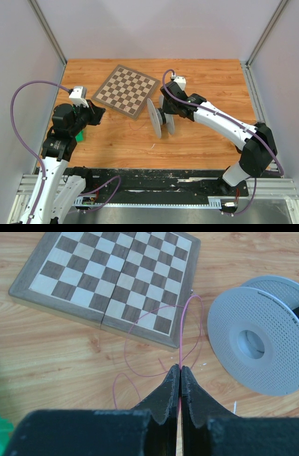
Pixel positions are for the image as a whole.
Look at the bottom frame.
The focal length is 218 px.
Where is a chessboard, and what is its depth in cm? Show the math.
Pixel: (111, 270)
Edge pixels: (36, 245), (190, 294)
Apparent size = √((190 - 36)² + (294 - 245)²) = 162 px
Physical size ≈ 28.9 cm
Distance from the camera = focal length · physical size / apparent size = 218 · 28.9 / 162 = 38.9 cm
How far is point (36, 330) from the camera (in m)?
0.348
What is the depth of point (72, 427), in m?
0.033
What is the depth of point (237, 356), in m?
0.397
